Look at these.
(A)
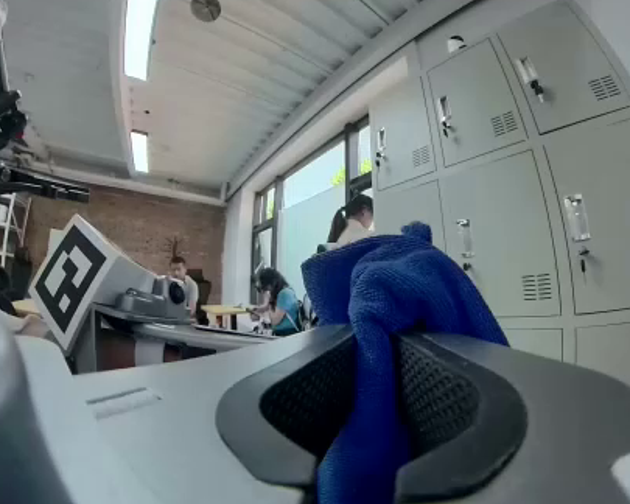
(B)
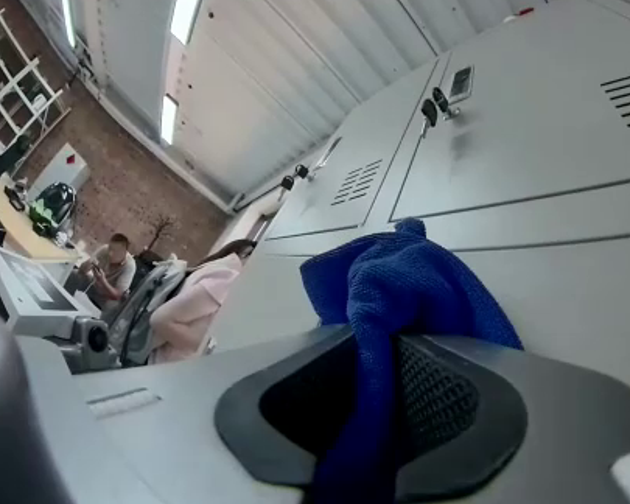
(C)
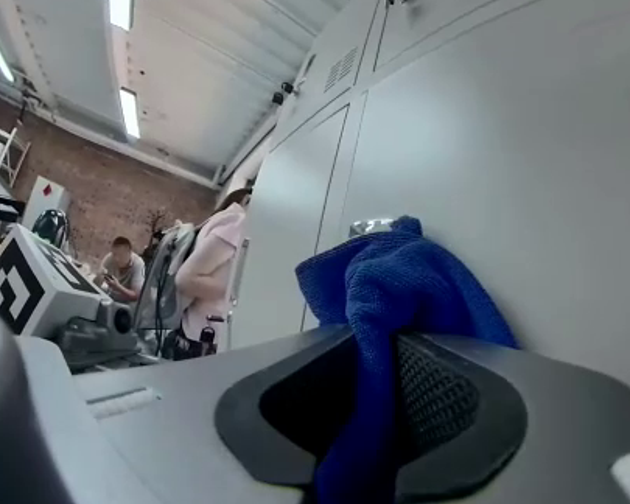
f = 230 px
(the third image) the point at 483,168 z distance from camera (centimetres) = 9
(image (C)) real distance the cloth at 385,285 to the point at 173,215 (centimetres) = 479
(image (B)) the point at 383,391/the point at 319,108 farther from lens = point at 319,108
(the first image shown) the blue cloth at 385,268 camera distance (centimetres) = 10
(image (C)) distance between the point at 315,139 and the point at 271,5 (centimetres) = 184
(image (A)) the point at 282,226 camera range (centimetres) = 333
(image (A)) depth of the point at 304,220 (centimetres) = 285
